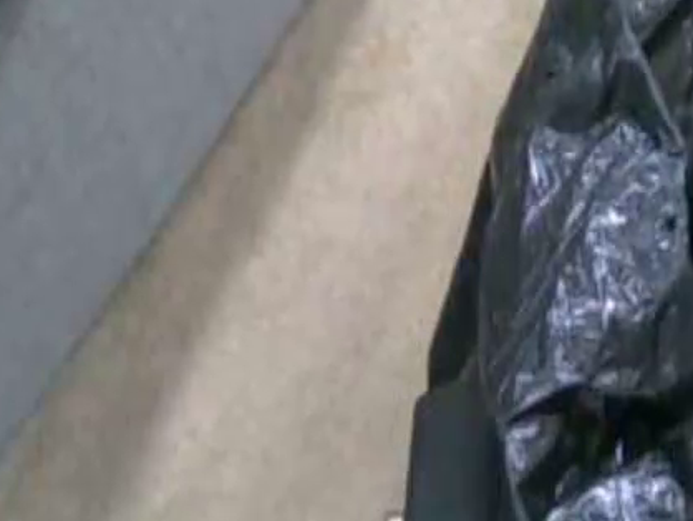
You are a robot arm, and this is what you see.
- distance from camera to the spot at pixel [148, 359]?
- 53.9 cm
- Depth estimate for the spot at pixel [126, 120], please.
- 52.3 cm
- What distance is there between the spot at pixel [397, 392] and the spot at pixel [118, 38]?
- 22.1 cm
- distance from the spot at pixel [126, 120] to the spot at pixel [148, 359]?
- 11.2 cm
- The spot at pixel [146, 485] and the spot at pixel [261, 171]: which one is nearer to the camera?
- the spot at pixel [146, 485]
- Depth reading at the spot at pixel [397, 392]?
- 48.6 cm
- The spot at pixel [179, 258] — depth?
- 56.8 cm
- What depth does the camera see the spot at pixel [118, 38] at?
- 49.8 cm
